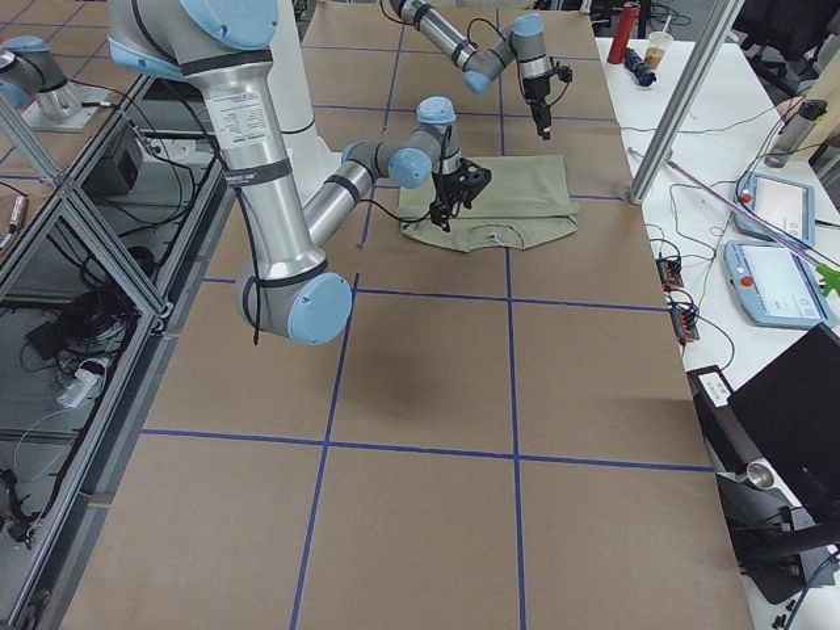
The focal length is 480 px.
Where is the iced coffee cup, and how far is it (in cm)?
(658, 43), 202.3 cm
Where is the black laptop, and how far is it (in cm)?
(792, 407), 86.1 cm
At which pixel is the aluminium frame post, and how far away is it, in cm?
(719, 20), 101.8 cm
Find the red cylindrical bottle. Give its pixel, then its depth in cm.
(626, 22), 195.2 cm
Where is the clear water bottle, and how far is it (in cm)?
(796, 127), 164.3 cm
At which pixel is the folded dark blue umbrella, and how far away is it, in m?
(633, 62), 2.025 m
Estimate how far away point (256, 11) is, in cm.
57.9
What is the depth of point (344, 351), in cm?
114.9
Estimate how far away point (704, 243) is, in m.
1.489
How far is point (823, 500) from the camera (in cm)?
87.5
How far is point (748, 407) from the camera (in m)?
0.972
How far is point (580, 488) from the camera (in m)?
0.968
